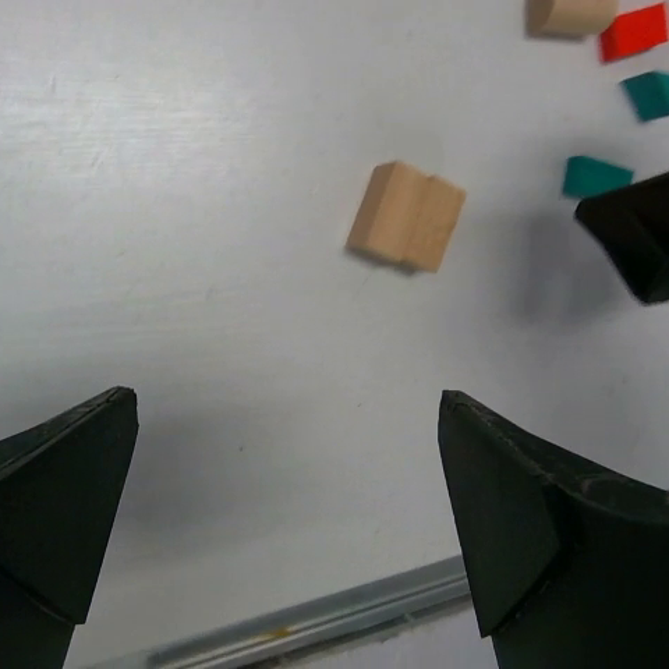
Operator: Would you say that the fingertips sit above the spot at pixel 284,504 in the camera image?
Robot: Yes
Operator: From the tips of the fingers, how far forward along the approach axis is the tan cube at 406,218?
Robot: About 163 millimeters
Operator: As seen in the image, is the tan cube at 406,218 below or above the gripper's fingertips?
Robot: Above
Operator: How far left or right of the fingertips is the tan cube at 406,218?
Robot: 60 millimeters to the right
